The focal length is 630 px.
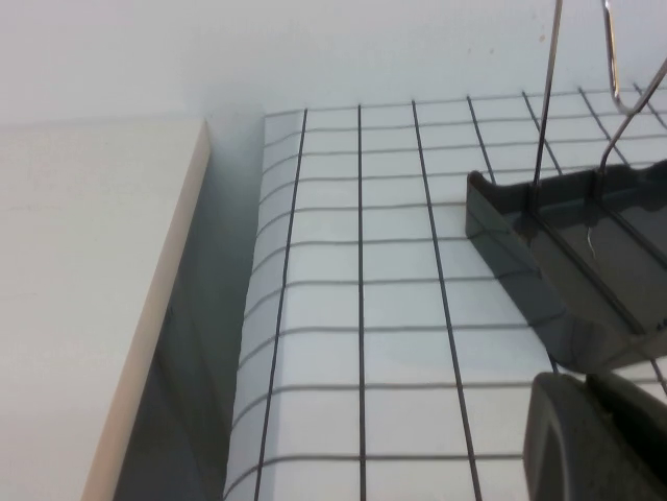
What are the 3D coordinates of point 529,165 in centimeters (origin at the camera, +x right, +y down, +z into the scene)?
(16.0, -7.5, 50.6)

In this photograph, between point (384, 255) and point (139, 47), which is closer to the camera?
point (384, 255)

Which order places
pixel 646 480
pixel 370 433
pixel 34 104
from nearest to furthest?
pixel 646 480
pixel 370 433
pixel 34 104

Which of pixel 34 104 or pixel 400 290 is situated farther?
pixel 34 104

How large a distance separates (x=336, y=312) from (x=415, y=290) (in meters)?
0.05

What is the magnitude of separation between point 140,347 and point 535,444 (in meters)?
0.31

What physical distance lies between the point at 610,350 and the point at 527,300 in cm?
5.0

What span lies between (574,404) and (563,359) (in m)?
0.26

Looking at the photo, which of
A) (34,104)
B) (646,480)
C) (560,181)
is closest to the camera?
(646,480)

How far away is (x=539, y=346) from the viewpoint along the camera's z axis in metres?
0.35

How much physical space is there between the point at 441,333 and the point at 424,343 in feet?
0.04

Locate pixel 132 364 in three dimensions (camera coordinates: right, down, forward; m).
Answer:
(-0.114, 0.061, 0.365)

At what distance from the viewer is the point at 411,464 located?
29.6 cm

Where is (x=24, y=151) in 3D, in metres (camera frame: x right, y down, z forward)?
(-0.281, -0.099, 0.584)

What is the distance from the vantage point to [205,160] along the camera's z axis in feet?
1.98

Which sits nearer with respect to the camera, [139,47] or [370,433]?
[370,433]

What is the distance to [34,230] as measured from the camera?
47.8cm

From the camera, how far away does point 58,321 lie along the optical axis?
391mm

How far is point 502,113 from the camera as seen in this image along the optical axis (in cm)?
58.1

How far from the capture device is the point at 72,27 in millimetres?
571

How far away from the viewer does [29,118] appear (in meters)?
0.62

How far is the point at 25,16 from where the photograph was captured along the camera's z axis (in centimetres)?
56.4

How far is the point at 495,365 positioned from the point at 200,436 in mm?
593
